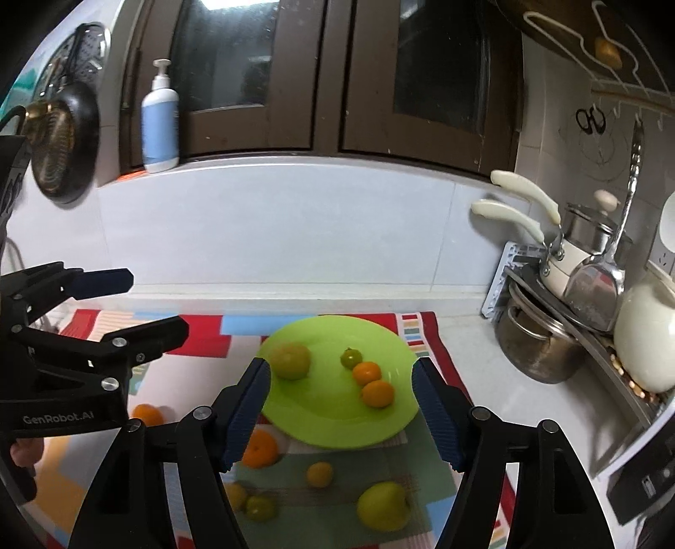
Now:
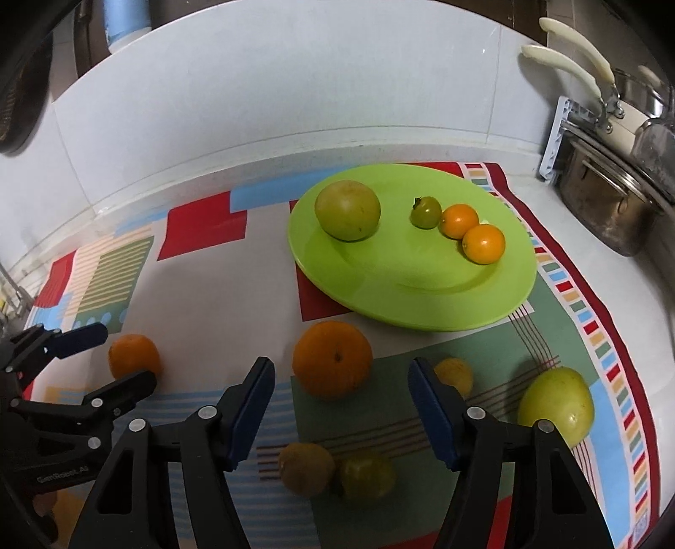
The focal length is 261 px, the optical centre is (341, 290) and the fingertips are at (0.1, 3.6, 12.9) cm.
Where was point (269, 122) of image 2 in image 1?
[255, 271]
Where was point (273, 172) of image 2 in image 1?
[254, 308]
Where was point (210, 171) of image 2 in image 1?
[209, 297]
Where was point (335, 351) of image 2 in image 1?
[255, 445]
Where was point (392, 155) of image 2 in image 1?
[343, 307]
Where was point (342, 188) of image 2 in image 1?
[285, 349]
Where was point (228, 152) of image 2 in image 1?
[224, 286]
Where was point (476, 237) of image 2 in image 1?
[369, 390]
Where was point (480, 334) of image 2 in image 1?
[357, 452]
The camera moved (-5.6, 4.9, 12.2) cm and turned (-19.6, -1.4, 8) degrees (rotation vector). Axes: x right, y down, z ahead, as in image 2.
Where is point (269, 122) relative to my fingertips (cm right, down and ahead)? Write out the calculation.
Match in image 1: (255, 271)
Lens distortion: too large to triangulate
Depth ≈ 24.0 cm
Right of the camera ≈ -8.1 cm
Down from the camera ≈ -18.9 cm
Offset = (right, down, depth) − fingertips = (-8.1, -18.9, 24.0) − (0.1, 3.6, 12.9) = (-8.2, -22.5, 11.1) cm
Between the fingers? no
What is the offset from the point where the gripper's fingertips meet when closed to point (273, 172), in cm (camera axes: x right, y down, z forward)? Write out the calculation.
Match in image 1: (254, 308)
Lens distortion: too large to triangulate
Depth ≈ 27.2 cm
Right of the camera ≈ -7.9 cm
Down from the camera ≈ -13.7 cm
Offset = (right, down, depth) − fingertips = (-7.9, -13.7, 27.2) − (0.1, 3.6, 12.9) = (-8.0, -17.3, 14.3) cm
Between the fingers? no
